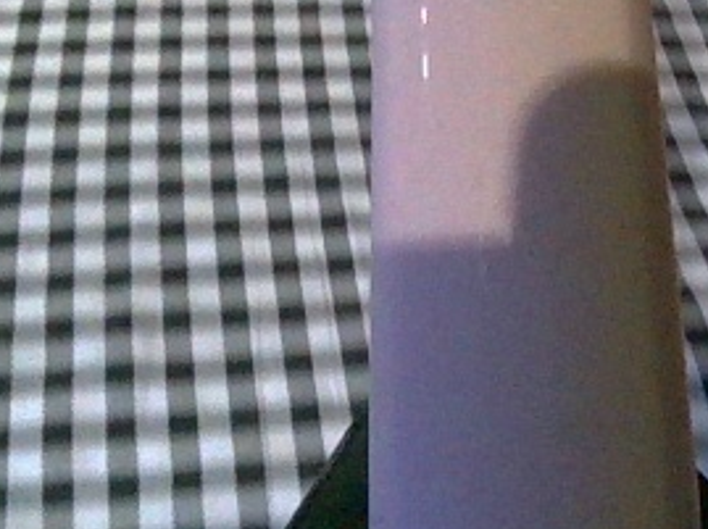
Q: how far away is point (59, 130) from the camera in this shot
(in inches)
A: 18.4 in.
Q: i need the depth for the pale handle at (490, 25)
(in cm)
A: Roughly 7.8 cm from the viewpoint.
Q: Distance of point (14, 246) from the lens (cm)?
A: I'd estimate 43.0 cm.
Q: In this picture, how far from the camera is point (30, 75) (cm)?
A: Approximately 48.5 cm.
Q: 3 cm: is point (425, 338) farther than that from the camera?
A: yes
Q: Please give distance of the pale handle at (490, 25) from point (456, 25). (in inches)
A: 0.1 in
